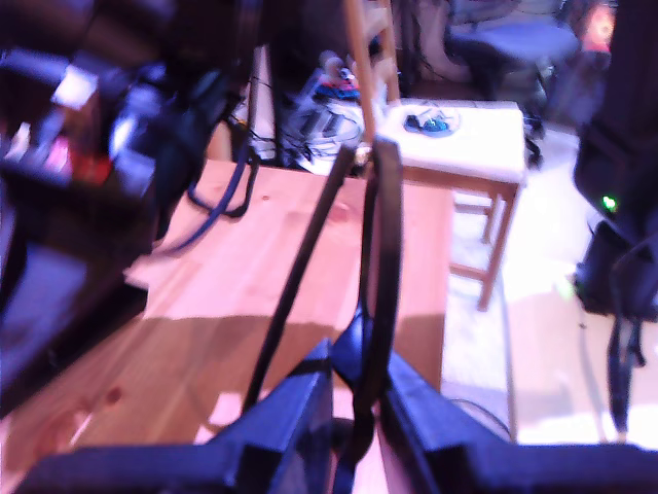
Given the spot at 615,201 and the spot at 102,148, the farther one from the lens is the spot at 615,201.
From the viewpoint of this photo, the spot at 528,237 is 139.8 cm away.
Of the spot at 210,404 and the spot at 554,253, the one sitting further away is the spot at 554,253.
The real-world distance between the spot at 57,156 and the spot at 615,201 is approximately 31.4 cm.
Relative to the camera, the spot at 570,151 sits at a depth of 183.7 cm.
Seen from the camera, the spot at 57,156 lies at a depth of 16.5 cm.
